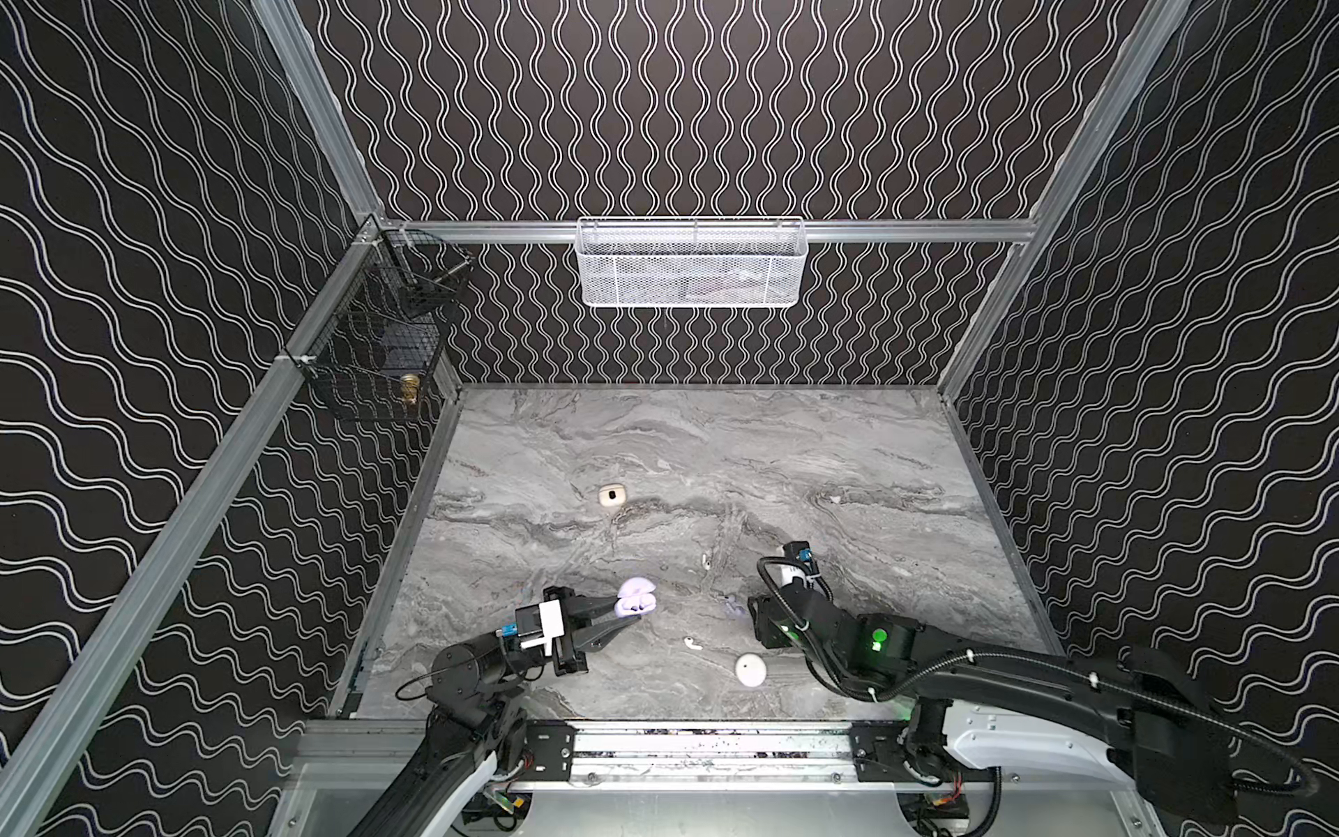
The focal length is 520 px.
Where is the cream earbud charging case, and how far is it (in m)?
(610, 496), 1.017 m
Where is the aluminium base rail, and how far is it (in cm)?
(874, 768), 74.1 cm
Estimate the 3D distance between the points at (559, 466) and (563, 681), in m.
0.427
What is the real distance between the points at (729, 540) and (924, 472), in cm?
44.7
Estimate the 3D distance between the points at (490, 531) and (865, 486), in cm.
74.8
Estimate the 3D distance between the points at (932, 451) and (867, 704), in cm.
55.3
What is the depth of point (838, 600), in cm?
91.1
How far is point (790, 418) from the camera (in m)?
1.175
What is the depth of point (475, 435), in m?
1.139
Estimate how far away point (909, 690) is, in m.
0.556
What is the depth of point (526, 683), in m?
0.826
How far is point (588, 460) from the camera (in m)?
1.096
